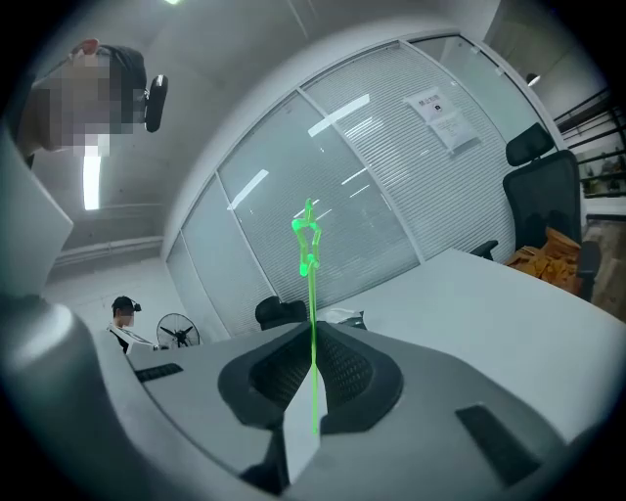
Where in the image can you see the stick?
(311,295)

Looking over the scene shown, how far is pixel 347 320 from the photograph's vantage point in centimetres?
53.5

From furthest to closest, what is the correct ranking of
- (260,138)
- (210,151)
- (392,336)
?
(210,151)
(260,138)
(392,336)

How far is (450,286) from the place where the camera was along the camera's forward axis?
45.0 centimetres

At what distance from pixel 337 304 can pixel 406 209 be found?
0.749 metres

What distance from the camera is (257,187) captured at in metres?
1.137

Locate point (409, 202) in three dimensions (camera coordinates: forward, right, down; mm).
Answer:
(779, 572, -282)

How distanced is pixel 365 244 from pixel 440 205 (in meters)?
0.529

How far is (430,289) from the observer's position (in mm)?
524

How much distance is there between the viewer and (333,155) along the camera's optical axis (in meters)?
0.899

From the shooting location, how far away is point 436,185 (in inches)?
27.59

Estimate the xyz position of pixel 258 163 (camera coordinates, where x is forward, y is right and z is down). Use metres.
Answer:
(1.107, -0.467, -0.718)

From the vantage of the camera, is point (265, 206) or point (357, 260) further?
point (265, 206)

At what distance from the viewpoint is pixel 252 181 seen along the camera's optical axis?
3.764ft

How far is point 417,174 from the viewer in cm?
73.5

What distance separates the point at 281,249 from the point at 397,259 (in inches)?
32.68

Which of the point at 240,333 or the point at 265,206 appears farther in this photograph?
the point at 240,333

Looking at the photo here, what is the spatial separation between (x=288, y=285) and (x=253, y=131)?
55.33 inches
